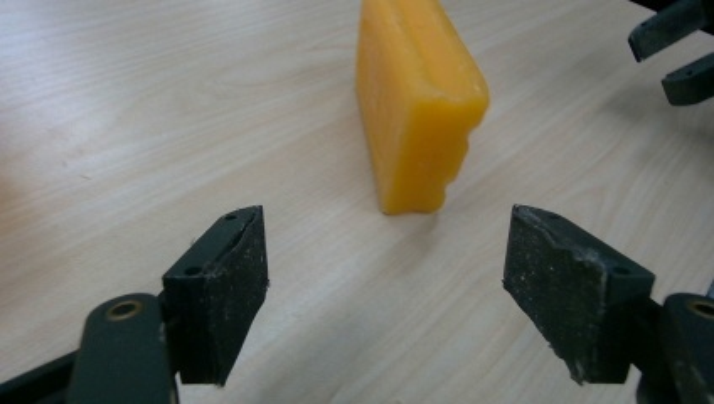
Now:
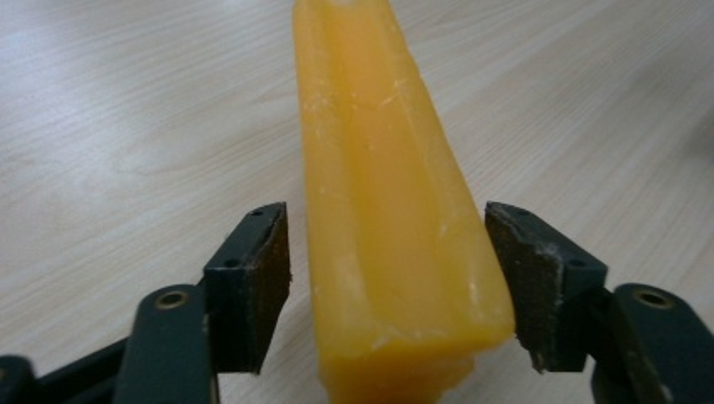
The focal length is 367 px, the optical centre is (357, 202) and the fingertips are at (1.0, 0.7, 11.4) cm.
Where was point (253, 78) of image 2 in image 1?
[307, 34]
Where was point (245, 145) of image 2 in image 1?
[305, 76]
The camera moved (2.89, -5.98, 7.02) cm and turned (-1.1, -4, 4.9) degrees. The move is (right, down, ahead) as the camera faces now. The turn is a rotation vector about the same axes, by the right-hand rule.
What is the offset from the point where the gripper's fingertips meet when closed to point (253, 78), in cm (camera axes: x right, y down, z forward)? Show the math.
Same point in image 1: (307, 34)
Lens distortion: small
With the camera's turn undone = (307, 34) rotated by (1.1, 4, -4.9) degrees = (318, 31)
Shift in x = 318 - 253 = 65 px
Pixels from centre = 318 - 357 = -39 px
Depth = (focal length * move right - pixels from centre * move ahead) / shift = (367 * 2.89 - (-39) * 7.02) / 65 = (1060.63 - (-273.78)) / 65 = 1334.41 / 65 = 20.5 cm
Right of the camera = (x - centre x) * depth / focal length = (253 - 357) * 20.5 / 367 = -5.8 cm
Down from the camera = (y - centre y) * depth / focal length = (78 - 202) * 20.5 / 367 = -6.9 cm
From the fingertips = (right, down, depth) - fingertips = (-5.8, -6.9, 20.5) - (1.0, 0.7, 11.4) = (-6.8, -7.6, 9.1) cm
Would closing now pinch that exact spot? no
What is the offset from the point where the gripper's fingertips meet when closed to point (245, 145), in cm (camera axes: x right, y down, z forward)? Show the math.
Same point in image 1: (305, 76)
Lens distortion: small
With the camera's turn undone = (305, 76) rotated by (1.1, 4, -4.9) degrees = (320, 73)
Shift in x = 320 - 245 = 75 px
Pixels from centre = 320 - 357 = -37 px
Depth = (focal length * move right - pixels from centre * move ahead) / shift = (367 * 2.89 - (-37) * 7.02) / 75 = (1060.63 - (-259.74)) / 75 = 1320.37 / 75 = 17.6 cm
Right of the camera = (x - centre x) * depth / focal length = (245 - 357) * 17.6 / 367 = -5.4 cm
Down from the camera = (y - centre y) * depth / focal length = (145 - 202) * 17.6 / 367 = -2.7 cm
From the fingertips = (right, down, depth) - fingertips = (-5.4, -2.7, 17.6) - (1.0, 0.7, 11.4) = (-6.4, -3.4, 6.2) cm
Would closing now pinch that exact spot? no
